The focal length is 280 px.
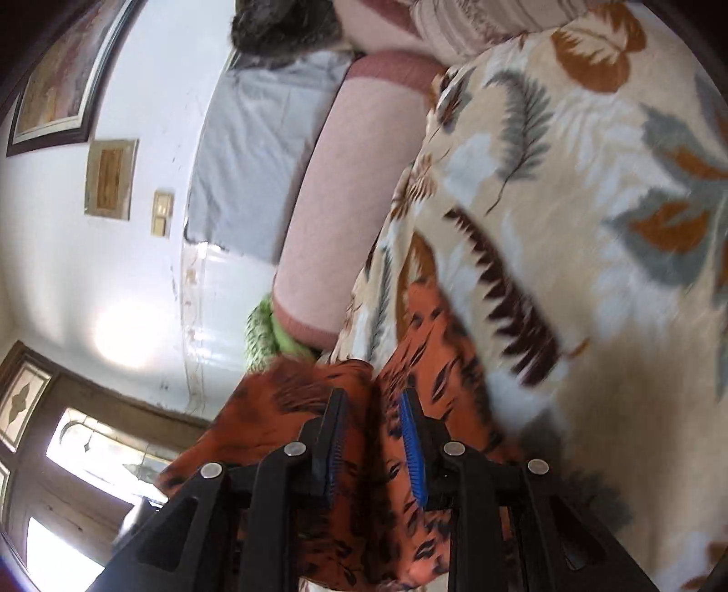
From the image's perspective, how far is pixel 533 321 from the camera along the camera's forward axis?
6.76 inches

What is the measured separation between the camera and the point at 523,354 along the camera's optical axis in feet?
0.579

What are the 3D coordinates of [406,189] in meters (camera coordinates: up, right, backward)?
(0.240, 0.070, -0.470)

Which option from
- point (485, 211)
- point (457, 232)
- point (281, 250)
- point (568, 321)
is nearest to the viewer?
point (568, 321)

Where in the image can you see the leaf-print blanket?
(592,182)

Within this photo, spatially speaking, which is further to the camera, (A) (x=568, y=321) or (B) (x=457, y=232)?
(B) (x=457, y=232)

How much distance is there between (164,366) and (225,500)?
4.926ft

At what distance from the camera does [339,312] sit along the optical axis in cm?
71.2

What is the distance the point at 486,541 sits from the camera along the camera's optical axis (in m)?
0.042

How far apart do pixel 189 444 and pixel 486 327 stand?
1.504 metres

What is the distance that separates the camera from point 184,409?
124.8 cm

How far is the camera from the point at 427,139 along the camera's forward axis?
422mm

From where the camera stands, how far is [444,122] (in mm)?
363

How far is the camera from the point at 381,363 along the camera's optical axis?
1.353 ft

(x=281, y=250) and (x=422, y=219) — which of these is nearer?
(x=422, y=219)

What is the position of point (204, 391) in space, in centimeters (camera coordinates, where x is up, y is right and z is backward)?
(-38.3, -87.3, -127.8)

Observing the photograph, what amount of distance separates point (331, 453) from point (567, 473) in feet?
0.447

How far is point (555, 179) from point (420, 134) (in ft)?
1.442
